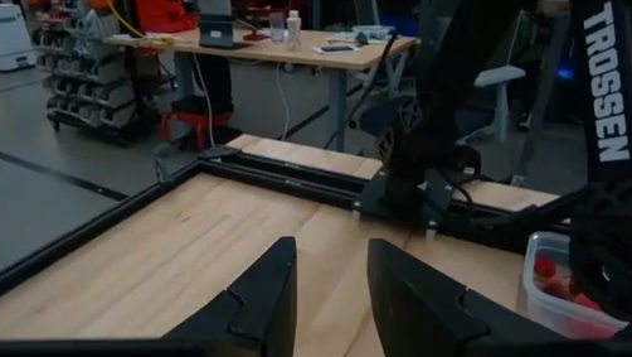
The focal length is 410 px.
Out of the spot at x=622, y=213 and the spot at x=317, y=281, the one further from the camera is the spot at x=317, y=281.
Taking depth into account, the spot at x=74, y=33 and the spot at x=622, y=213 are 318.7 centimeters apart.
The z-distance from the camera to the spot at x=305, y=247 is 54.4 centimeters.
